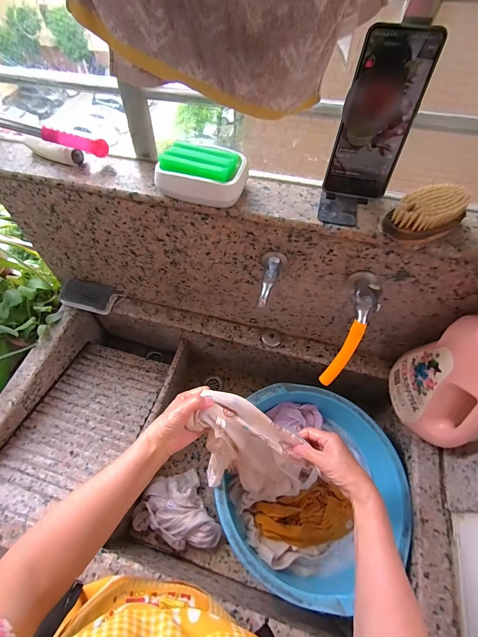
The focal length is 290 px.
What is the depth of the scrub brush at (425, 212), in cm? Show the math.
Edge pixels: (381, 230), (470, 193)
Real size across the line of sight ~ 12.9 cm
Size in the image = sqrt((470 - 381)**2 + (230 - 193)**2) = 96 px
Depth = focal length * real size / size in the image = 290 * 12.9 / 96 = 39.0 cm
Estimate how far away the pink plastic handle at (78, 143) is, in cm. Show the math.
Edge pixels: (40, 133), (109, 150)
Real size across the line of sight ~ 12.1 cm
Size in the image = sqrt((109 - 40)**2 + (150 - 133)**2) = 71 px
Depth = focal length * real size / size in the image = 290 * 12.1 / 71 = 49.4 cm
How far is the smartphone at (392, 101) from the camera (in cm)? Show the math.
Edge pixels: (411, 25), (343, 196)
Real size across the line of sight ~ 21.6 cm
Size in the image = sqrt((411 - 343)**2 + (196 - 25)**2) = 184 px
Depth = focal length * real size / size in the image = 290 * 21.6 / 184 = 34.0 cm
